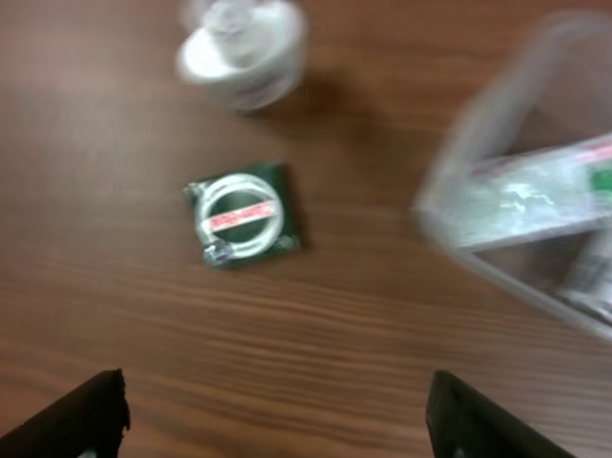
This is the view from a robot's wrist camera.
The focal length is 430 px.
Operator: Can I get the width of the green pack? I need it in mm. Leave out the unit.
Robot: 66
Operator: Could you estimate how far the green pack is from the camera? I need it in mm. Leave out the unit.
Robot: 294
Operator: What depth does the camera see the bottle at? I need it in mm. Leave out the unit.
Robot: 206
